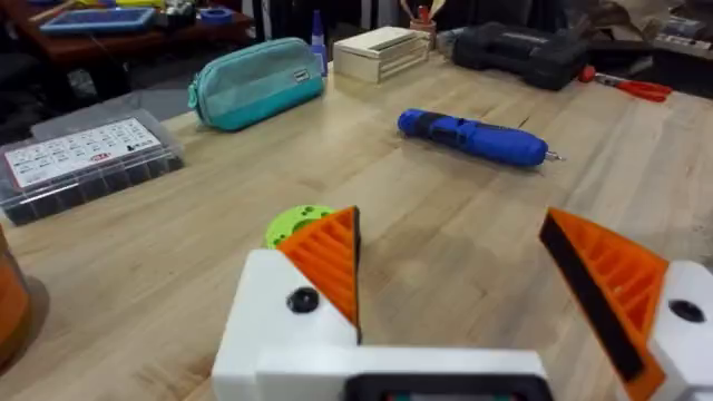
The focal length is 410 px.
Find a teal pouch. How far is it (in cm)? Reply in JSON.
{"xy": [251, 77], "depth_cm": 61.5}
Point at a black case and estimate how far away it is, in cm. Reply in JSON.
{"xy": [524, 50], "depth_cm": 77.7}
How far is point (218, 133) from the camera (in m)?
0.604
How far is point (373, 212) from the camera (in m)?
0.465
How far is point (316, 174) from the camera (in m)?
0.523
